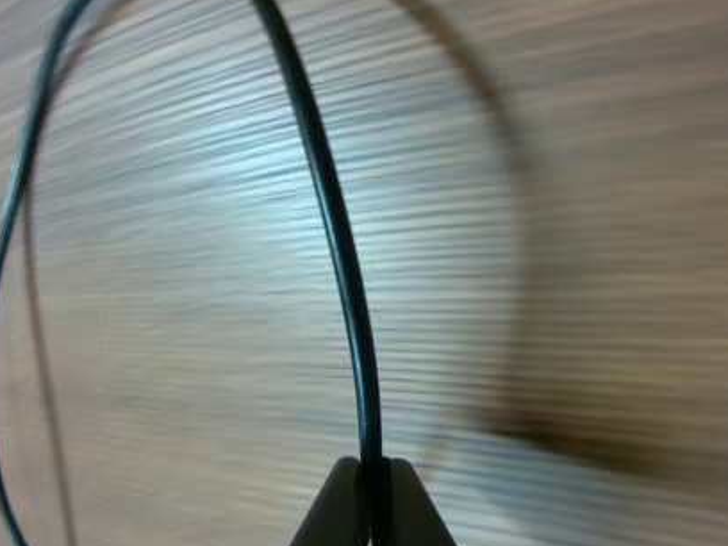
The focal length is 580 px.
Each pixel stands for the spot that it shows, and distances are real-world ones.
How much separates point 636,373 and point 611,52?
0.049 metres

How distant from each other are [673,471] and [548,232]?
42 mm

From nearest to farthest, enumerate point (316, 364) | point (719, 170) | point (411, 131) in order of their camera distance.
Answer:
point (719, 170) → point (411, 131) → point (316, 364)

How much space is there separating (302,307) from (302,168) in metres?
0.029

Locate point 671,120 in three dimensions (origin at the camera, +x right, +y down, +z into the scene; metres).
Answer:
(0.044, -0.022, 0.082)

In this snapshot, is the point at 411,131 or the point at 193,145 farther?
the point at 193,145

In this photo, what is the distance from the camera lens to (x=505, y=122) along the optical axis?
94 mm

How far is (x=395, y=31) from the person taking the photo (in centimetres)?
10.2

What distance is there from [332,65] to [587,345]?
0.068 meters

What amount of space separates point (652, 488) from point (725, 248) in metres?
0.040

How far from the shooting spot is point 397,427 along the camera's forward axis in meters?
0.115

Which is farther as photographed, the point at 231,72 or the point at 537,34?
the point at 231,72

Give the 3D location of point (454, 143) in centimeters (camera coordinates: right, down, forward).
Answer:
(1.6, -2.2, 9.9)

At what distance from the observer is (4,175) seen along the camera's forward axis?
0.576 ft

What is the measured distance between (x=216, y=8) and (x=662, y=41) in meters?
0.087

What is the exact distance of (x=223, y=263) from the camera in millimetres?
133

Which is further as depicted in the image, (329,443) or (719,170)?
(329,443)

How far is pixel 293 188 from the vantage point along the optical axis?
0.390 feet

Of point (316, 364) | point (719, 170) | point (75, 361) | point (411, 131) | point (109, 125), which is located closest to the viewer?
point (719, 170)

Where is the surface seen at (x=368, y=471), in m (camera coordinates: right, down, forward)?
(0.001, 0.031, 0.090)

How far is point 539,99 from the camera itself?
91 mm

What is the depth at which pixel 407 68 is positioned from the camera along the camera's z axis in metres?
0.101

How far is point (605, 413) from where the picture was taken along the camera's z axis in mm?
93
